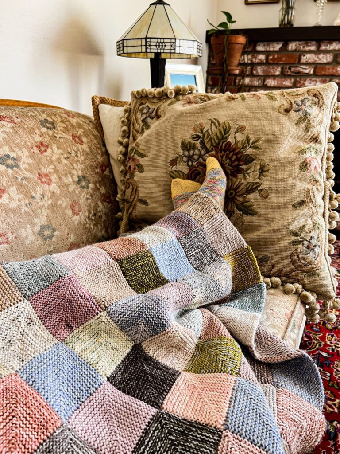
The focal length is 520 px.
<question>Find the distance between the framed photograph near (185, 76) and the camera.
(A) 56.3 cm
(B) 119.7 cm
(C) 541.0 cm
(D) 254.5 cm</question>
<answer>D</answer>
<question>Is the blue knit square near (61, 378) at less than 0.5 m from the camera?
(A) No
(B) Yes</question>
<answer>A</answer>
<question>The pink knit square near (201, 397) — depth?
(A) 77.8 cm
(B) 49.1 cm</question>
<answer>A</answer>
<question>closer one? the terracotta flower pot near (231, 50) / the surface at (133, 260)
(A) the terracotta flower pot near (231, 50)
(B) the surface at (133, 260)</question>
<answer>B</answer>
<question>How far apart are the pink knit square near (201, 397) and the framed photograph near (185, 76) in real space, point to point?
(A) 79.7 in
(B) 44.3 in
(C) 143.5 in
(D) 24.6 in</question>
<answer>A</answer>
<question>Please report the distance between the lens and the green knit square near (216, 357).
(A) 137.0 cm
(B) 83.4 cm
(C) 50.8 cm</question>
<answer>B</answer>
